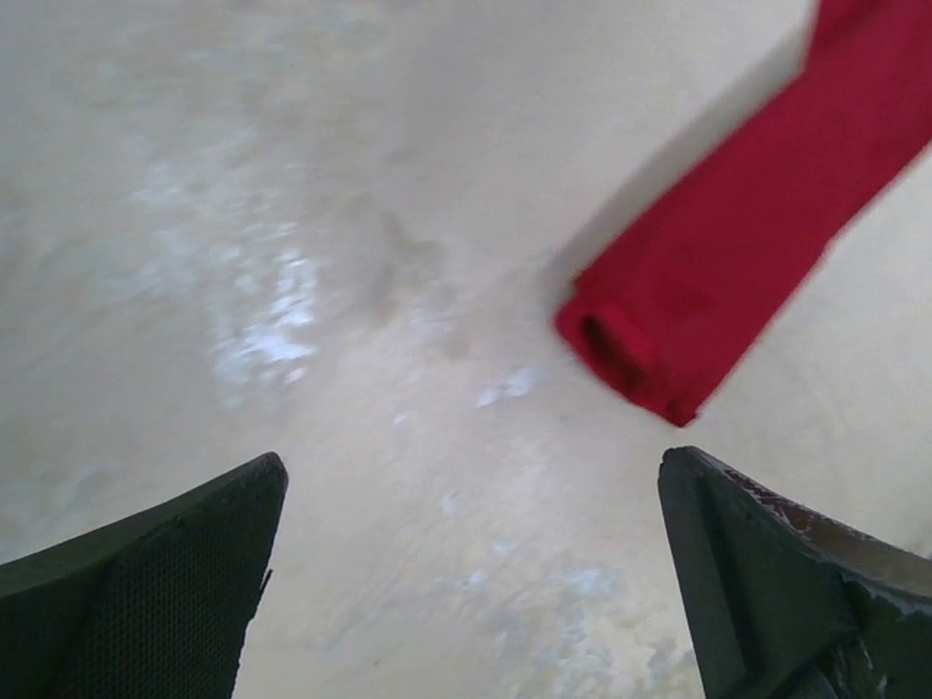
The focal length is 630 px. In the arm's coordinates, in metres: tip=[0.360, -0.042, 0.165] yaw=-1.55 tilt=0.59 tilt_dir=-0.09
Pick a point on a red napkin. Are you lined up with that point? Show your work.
Red napkin: at (692, 280)
Spot straight below the gripper: (473, 330)
Gap right in the image ≈ 0.096 m
Gap up in the image ≈ 0.026 m
Image right, in the arm's axes = (cos(yaw), sin(yaw)) = (cos(-1.55), sin(-1.55)) = (0.021, -1.000)
Image up, in the arm's axes = (-sin(yaw), cos(yaw)) = (1.000, 0.021)
Move = gap right · image right + gap up · image up = 0.096 · (0.021, -1.000) + 0.026 · (1.000, 0.021) = (0.028, -0.095) m
New position = tip + move = (0.360, -0.042) + (0.028, -0.095) = (0.388, -0.137) m
Length of the move = √(0.028² + (-0.095)²) = 0.099 m
Lined up (within 0.02 m)? 0.099 ≥ 0.02, so no
